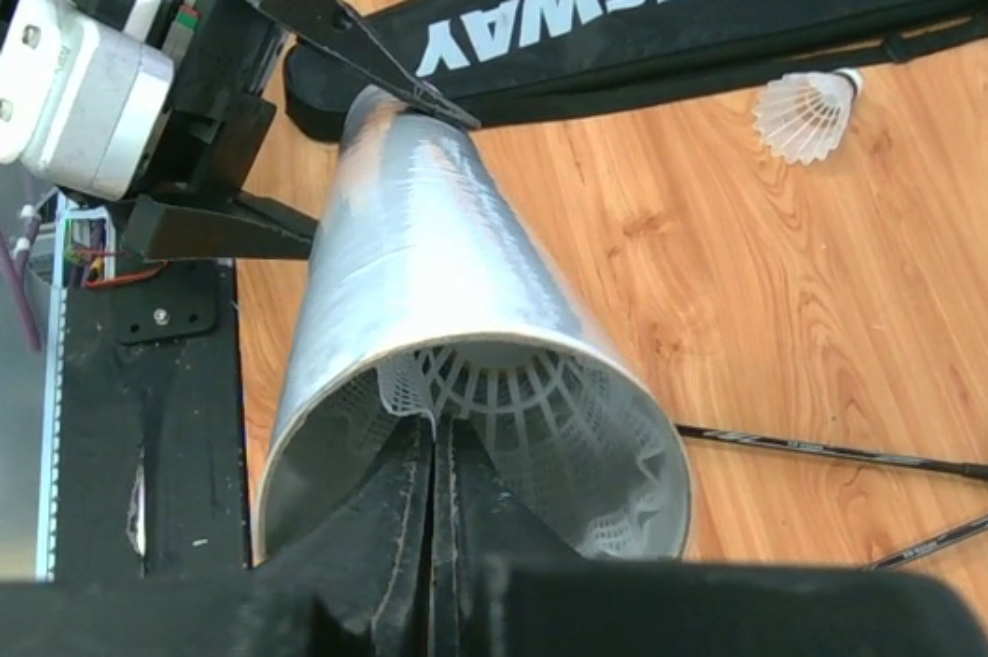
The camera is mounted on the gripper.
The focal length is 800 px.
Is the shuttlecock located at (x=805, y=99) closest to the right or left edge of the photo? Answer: right
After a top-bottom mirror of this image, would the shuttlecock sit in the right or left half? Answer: right
